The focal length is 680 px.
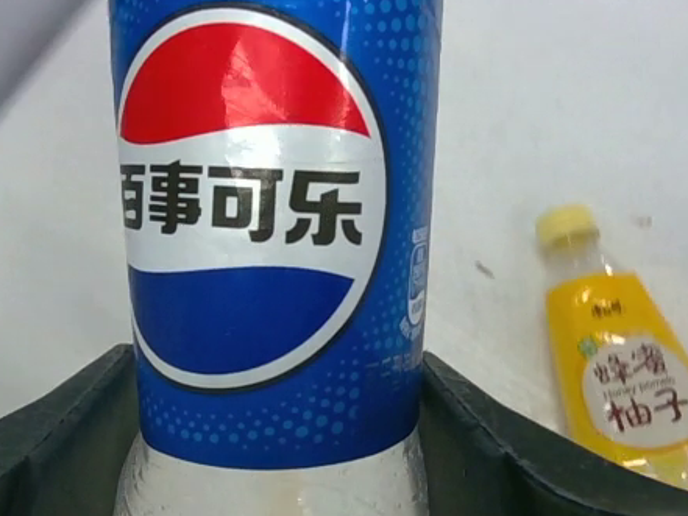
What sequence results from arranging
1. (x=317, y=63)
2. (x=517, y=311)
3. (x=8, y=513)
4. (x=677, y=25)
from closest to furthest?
1. (x=8, y=513)
2. (x=317, y=63)
3. (x=517, y=311)
4. (x=677, y=25)

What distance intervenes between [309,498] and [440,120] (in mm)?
376

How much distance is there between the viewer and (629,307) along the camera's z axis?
343 mm

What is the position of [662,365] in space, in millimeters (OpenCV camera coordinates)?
(147, 50, 326)

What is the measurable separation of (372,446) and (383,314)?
2.2 centimetres

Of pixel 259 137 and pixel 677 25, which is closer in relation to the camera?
pixel 259 137

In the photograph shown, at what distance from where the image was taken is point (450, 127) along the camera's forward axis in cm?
44.9

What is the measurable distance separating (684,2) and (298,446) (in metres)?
0.447

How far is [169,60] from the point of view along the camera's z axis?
0.094 metres

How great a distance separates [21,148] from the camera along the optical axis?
20.39 inches

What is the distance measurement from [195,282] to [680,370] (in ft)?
0.964

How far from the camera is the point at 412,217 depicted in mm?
104

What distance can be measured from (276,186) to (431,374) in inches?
1.99

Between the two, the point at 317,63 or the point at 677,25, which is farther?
the point at 677,25

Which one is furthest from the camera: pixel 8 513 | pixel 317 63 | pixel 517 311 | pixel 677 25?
pixel 677 25

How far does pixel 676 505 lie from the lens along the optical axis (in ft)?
0.216

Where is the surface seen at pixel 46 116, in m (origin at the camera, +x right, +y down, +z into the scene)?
(-0.237, -0.113, 0.522)

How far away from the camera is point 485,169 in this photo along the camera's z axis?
1.426 ft

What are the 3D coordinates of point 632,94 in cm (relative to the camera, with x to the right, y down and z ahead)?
(17.5, -10.0, 43.1)

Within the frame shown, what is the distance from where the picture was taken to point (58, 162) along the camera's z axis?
50.5 centimetres

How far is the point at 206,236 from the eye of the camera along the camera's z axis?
9.5cm
